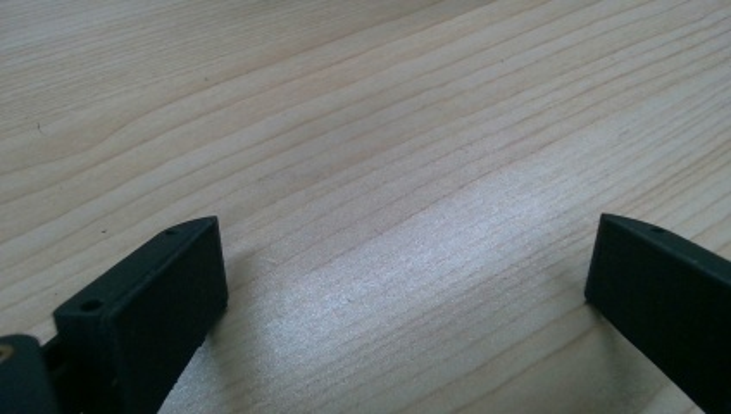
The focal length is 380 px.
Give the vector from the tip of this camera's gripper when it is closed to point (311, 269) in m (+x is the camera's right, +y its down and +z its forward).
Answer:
(-0.030, 0.016, 0.025)

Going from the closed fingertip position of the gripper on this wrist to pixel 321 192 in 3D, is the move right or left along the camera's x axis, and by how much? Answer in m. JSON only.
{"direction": "left", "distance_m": 0.028}

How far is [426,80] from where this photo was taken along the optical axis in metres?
0.179

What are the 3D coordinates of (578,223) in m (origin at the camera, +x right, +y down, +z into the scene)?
(0.083, 0.006, 0.145)

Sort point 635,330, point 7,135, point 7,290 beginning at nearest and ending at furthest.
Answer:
point 635,330, point 7,290, point 7,135

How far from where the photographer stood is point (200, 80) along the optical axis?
0.181 metres

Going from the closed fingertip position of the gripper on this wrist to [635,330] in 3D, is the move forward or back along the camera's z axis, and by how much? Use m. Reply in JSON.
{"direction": "back", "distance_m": 0.026}

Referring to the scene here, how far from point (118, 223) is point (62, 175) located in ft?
0.127

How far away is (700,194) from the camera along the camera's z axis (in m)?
0.150

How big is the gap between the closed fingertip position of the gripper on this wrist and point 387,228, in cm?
3.2

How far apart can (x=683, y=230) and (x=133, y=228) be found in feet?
0.707

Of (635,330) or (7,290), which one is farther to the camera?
(7,290)

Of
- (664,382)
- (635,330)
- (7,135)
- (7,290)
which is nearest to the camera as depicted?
(635,330)

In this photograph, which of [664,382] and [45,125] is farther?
[45,125]

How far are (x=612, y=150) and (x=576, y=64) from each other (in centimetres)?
5.1

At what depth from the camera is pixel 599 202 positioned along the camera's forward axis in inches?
5.87

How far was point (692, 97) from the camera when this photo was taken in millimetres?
173

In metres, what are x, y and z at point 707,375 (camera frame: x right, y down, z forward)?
(0.067, 0.033, 0.073)

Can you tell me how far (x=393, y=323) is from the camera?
13.0 cm

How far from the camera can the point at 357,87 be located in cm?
17.7

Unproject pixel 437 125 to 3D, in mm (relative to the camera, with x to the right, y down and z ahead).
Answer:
(32, -37, 167)

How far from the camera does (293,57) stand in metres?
0.186

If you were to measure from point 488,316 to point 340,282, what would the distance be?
0.054 metres

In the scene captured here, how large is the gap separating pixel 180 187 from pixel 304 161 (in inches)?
2.07

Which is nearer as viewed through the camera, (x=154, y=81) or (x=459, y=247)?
(x=459, y=247)

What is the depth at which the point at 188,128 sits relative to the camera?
16.9 cm

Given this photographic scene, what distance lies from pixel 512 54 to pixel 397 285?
0.132 m
